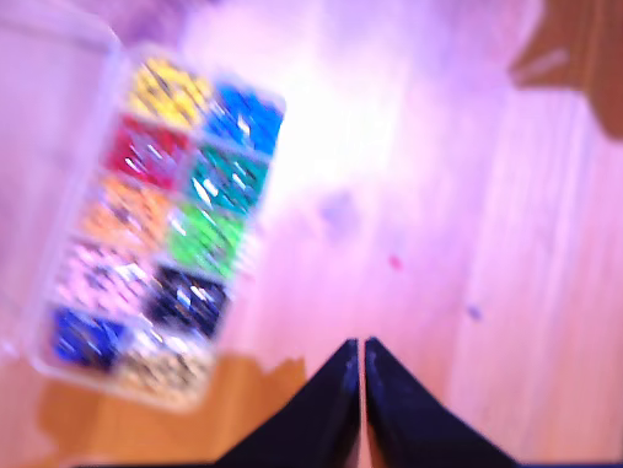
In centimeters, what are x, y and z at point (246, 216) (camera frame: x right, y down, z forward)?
(-2.6, -0.7, 22.7)

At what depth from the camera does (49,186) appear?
0.23 metres

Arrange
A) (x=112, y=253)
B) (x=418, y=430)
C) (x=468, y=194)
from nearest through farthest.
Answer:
(x=418, y=430) → (x=112, y=253) → (x=468, y=194)

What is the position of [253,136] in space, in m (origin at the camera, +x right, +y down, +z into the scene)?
(-0.024, -0.040, 0.229)

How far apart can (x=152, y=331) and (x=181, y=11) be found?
0.13 metres

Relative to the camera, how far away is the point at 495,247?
0.791ft

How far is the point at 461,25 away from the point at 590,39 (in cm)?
6.0

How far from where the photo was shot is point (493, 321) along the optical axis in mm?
240

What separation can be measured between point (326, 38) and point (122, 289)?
5.22 inches

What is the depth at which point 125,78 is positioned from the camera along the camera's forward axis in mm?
231

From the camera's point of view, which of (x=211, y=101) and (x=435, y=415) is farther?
(x=211, y=101)

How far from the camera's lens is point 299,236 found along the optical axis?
23.5 centimetres

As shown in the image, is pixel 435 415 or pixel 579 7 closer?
pixel 435 415

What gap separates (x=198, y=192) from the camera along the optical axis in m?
0.22

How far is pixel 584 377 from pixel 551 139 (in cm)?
10.7

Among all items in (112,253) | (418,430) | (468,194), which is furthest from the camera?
(468,194)

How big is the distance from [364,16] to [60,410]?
0.669ft

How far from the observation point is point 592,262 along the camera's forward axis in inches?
9.60

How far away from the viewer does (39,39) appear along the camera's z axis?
0.754 feet

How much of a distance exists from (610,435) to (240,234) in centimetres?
18.6

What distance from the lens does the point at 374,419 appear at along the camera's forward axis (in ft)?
0.36

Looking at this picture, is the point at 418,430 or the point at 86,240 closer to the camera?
the point at 418,430

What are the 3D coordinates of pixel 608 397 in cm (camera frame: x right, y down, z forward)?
(13.3, 7.3, 24.3)
